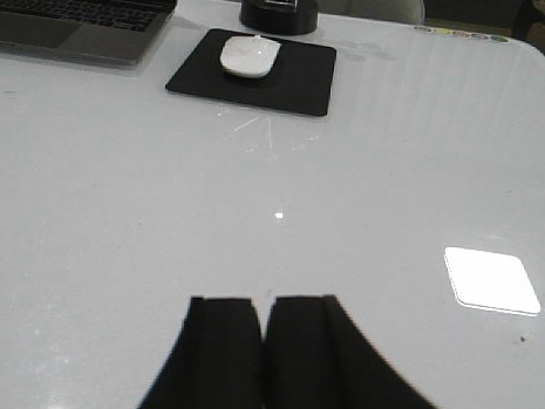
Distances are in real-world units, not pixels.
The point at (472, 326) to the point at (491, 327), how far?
about 0.01m

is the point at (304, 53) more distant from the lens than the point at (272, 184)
yes

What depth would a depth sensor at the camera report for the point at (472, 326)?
about 0.35m

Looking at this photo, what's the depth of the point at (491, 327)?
about 0.35m

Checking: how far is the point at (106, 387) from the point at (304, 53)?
about 0.51m

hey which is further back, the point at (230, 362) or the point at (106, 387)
the point at (106, 387)

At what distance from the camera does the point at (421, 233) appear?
about 0.42m

